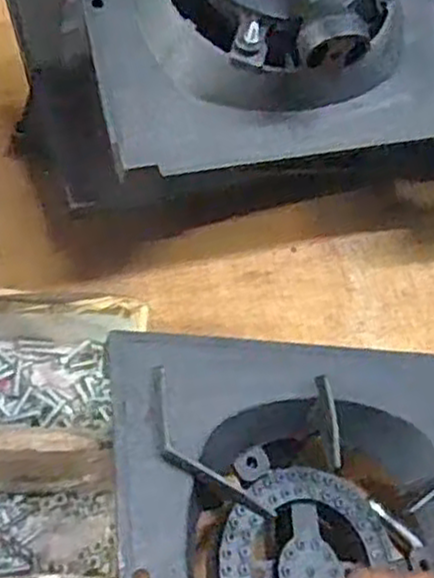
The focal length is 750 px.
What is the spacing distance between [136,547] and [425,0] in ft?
1.569

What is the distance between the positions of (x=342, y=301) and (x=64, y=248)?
0.858 ft

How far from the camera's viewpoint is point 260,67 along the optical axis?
20.82 inches

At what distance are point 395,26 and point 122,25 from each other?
212 millimetres

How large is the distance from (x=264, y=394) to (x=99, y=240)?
261 mm

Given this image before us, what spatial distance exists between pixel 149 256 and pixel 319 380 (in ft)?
0.805

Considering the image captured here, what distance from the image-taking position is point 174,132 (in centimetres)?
53.9

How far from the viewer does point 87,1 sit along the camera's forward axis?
0.561m

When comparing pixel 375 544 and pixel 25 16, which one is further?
pixel 25 16

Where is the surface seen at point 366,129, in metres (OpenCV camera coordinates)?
(0.117, -0.125, 0.581)

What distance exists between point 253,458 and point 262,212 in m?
0.295

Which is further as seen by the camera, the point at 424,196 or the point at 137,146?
the point at 424,196

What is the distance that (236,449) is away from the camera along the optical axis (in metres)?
0.523

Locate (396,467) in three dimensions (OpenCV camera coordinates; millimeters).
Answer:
(131, 130, 547)

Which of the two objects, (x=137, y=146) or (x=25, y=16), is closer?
(x=137, y=146)

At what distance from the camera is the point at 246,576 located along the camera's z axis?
1.567 feet

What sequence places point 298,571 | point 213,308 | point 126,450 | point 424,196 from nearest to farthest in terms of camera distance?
1. point 126,450
2. point 298,571
3. point 213,308
4. point 424,196

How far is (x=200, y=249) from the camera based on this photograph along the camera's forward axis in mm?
712

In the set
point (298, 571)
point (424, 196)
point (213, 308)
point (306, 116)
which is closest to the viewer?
point (298, 571)

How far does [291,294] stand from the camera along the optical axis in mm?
678

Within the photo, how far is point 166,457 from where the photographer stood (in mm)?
455

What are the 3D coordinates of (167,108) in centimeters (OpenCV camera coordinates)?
(-3.6, -13.1, 54.2)

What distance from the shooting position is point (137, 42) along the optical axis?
0.552m
